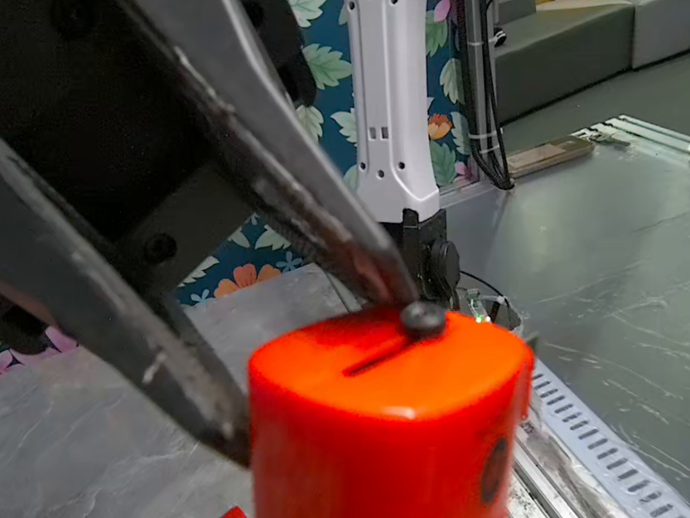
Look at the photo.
### Could you tell me how far apart pixel (x=393, y=1) and pixel (x=401, y=54) really are?
3.3 cm

### What's the difference between how far pixel (x=593, y=161) is and how far pixel (x=393, y=1) is from the camera?
37.4 cm

### distance from camera to pixel (x=401, y=54)?
41.4 cm

### Please tell me the depth of pixel (x=191, y=211) as seen from the camera.
14.2 cm

